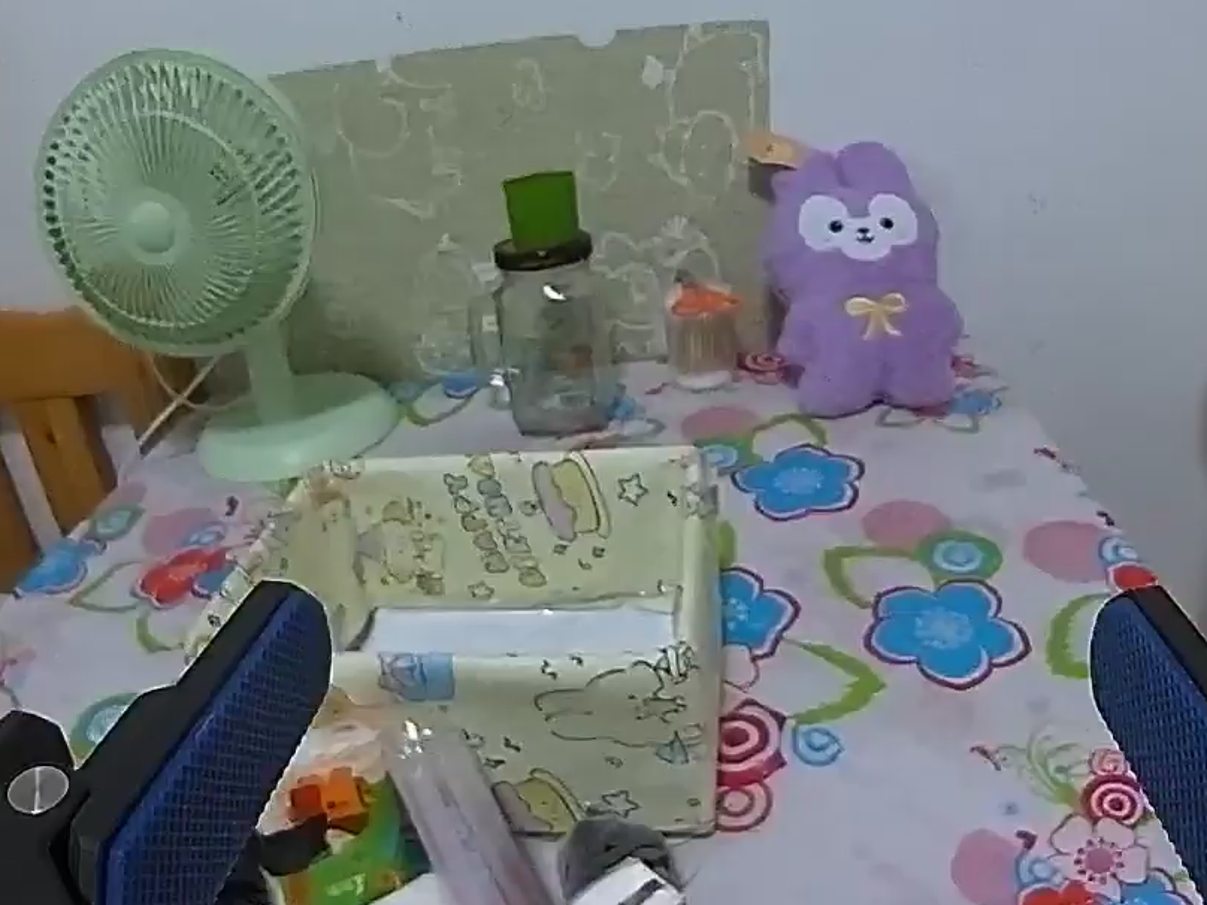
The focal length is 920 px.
Suppose the robot picks up the green desk fan, then the purple plush rabbit. Which way does its hand move between the picks, right or left?
right
To have a horizontal scan of the image reach the green desk fan before the purple plush rabbit, should it begin at the left or right edge?
left
